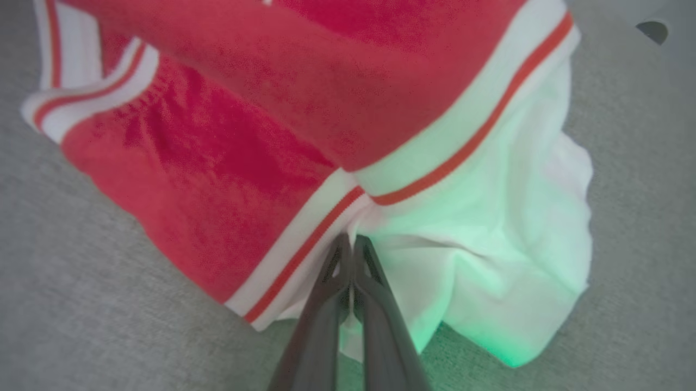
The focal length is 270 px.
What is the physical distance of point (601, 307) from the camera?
12.0 cm

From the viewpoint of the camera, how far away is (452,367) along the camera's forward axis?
10.2 cm

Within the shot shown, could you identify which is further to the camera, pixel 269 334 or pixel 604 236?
pixel 604 236

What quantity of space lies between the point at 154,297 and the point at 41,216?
1.79 inches

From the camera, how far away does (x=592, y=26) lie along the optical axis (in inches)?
5.88

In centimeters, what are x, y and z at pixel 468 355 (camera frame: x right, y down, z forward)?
(4.8, 6.2, 10.4)

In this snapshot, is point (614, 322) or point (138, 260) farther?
point (614, 322)

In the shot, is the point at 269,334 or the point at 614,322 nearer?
the point at 269,334

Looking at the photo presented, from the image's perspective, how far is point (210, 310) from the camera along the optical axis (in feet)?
0.293

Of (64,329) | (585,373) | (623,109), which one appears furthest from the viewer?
(623,109)

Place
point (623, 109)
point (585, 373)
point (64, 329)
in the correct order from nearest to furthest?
1. point (64, 329)
2. point (585, 373)
3. point (623, 109)

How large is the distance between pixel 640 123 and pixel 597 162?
4.9 centimetres

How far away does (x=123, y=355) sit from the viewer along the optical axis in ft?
0.278

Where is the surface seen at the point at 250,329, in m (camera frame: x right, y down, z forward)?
(-0.032, 0.045, 0.091)

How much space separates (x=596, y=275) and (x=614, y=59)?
0.126m

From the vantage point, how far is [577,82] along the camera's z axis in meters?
0.137

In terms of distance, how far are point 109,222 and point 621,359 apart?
0.727 ft

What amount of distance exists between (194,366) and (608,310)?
0.575 ft

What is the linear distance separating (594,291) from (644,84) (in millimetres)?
132

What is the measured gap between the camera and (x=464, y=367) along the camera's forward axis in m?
0.103

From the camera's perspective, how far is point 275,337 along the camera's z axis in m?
0.092

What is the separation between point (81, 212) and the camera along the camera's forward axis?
0.282 ft

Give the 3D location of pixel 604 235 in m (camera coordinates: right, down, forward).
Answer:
(0.124, 0.019, 0.125)
